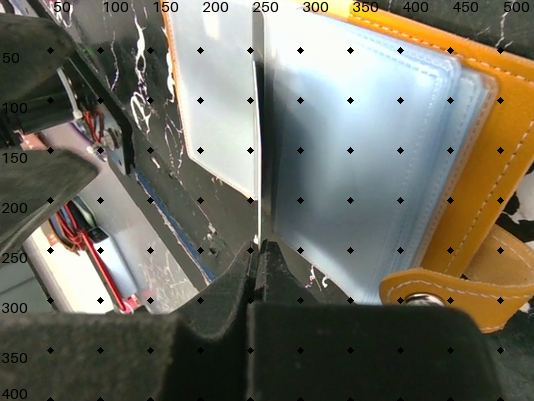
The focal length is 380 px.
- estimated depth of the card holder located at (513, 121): 3.2 inches
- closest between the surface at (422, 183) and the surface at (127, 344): The surface at (127, 344)
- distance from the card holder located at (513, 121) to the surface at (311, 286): 5.1 inches
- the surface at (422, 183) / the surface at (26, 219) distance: 4.5 inches
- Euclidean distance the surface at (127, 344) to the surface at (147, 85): 9.4 inches
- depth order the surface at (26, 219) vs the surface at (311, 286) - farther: The surface at (311, 286)
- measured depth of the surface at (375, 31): 3.9 inches
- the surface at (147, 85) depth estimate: 9.7 inches
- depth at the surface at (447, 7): 3.5 inches
